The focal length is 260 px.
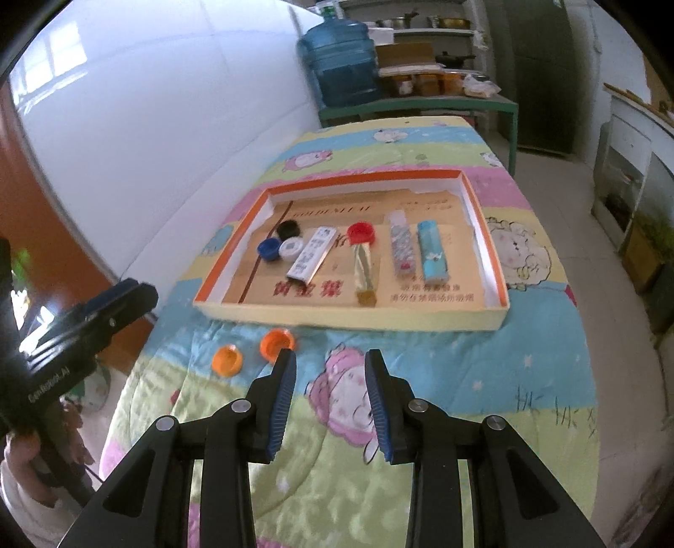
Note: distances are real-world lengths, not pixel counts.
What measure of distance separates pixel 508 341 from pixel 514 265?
9.1 cm

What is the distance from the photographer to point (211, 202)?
0.418 m

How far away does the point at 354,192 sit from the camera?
36.2 cm

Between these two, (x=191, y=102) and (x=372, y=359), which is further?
(x=191, y=102)

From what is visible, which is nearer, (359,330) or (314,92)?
(359,330)

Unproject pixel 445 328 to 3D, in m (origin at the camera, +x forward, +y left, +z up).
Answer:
(0.195, -0.091, -0.032)

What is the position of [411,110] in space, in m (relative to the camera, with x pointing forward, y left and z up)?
(0.867, -0.331, 0.747)

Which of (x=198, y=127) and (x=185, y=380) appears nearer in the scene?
(x=185, y=380)

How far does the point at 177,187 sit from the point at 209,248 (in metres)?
0.118

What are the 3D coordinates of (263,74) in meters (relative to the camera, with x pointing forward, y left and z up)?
(0.512, 0.188, 0.583)

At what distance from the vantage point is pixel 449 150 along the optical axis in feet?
1.371

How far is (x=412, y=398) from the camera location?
0.272 ft

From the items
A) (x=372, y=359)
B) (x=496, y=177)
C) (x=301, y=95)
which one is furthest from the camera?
(x=301, y=95)

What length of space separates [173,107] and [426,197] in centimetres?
43.4

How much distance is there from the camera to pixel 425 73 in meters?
0.709

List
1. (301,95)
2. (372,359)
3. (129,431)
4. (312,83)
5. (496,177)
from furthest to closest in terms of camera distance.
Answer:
(312,83)
(301,95)
(496,177)
(129,431)
(372,359)

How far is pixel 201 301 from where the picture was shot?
0.262m

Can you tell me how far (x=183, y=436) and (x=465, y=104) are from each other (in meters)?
1.120

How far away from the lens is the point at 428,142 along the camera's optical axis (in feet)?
1.504

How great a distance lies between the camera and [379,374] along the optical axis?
9.8cm

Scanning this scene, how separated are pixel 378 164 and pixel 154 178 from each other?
1.228 feet

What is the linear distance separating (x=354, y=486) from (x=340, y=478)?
1.1 cm

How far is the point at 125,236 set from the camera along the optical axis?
0.265m
